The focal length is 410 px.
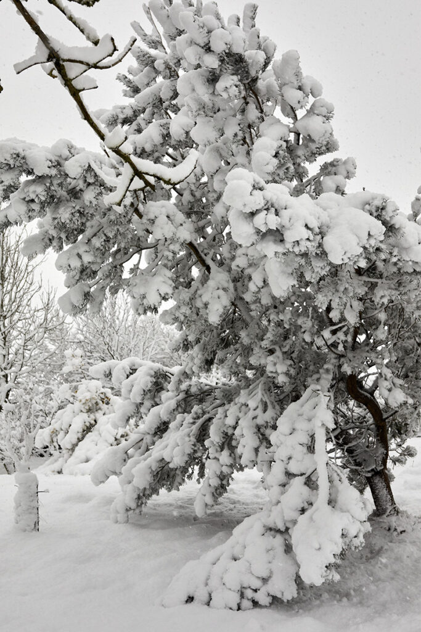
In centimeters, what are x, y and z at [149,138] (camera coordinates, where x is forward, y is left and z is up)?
(428, 64, 185)

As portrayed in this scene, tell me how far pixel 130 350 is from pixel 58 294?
3.58 m

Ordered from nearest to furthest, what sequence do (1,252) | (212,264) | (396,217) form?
(396,217) → (212,264) → (1,252)

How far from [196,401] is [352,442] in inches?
71.9

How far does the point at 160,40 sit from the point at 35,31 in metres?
4.83

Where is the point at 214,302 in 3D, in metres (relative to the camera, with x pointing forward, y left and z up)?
(3.68, -0.04, 0.12)

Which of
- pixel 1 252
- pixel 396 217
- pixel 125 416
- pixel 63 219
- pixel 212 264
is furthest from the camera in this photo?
pixel 1 252

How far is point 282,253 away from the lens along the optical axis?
2.41m

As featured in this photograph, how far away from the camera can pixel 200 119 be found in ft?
12.4

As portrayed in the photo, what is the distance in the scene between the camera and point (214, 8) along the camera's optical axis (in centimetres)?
362

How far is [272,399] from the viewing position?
4070 millimetres

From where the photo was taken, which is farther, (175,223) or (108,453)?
(108,453)

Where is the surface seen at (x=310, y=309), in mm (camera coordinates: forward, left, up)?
(3678, -899, 58)

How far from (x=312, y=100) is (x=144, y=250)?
2.18m

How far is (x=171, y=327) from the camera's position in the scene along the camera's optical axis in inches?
948

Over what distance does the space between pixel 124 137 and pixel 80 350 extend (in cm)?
1445

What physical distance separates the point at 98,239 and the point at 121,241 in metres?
0.23

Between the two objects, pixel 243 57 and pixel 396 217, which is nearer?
pixel 396 217

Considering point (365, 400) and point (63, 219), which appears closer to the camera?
point (63, 219)

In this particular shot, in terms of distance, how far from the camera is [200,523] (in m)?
4.86

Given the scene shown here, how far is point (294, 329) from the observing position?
3.96 metres

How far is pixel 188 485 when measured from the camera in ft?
24.6

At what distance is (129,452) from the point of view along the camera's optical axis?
5.11 meters
